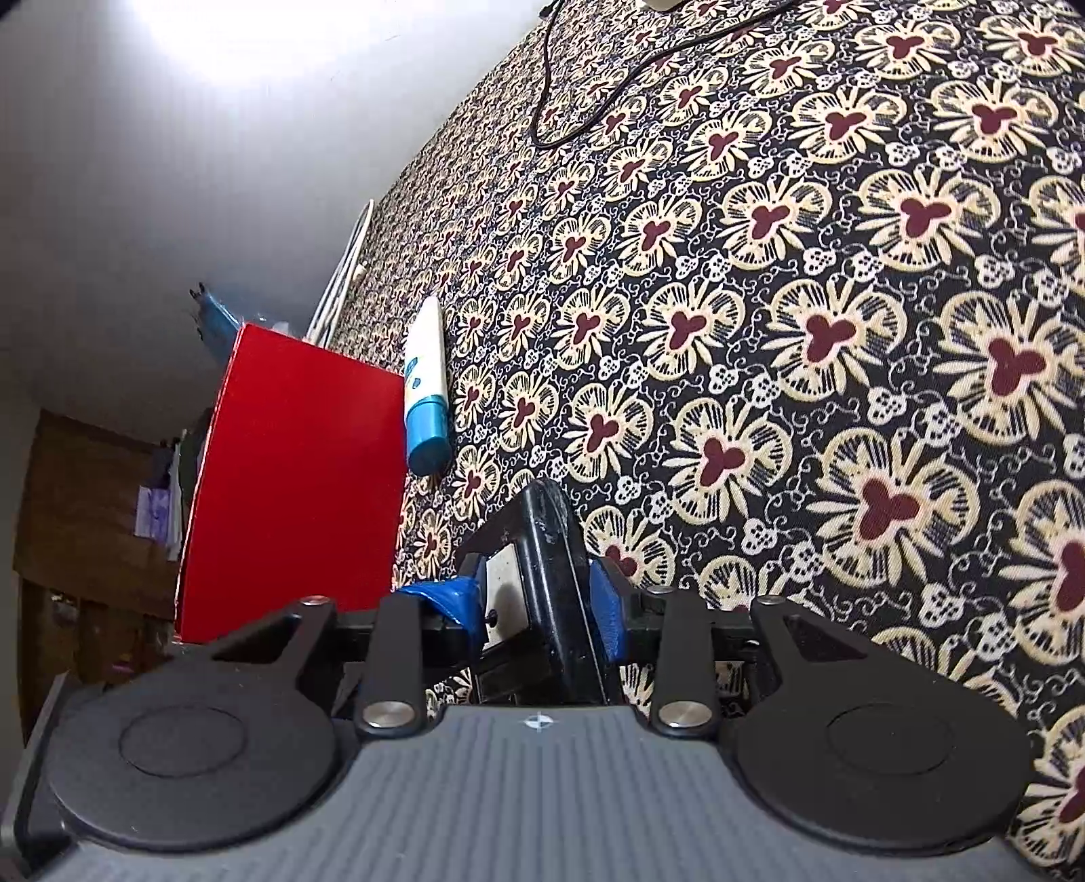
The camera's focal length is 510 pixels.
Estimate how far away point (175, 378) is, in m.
1.310
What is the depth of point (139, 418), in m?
1.718
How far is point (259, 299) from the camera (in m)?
0.913
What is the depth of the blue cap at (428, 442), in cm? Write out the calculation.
Physical size ≈ 4.1 cm
Edges: (426, 398), (430, 474)
Size in the image = √((430 - 426)² + (474 - 398)²) = 76 px
Distance = focal length · physical size / size in the image = 510 · 4.1 / 76 = 27.5 cm
